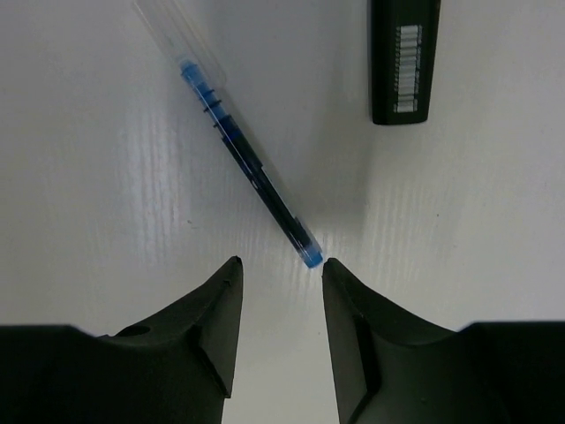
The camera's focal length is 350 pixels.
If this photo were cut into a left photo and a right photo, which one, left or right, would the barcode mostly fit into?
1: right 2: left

1

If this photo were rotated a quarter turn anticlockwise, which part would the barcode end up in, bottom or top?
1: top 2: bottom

1

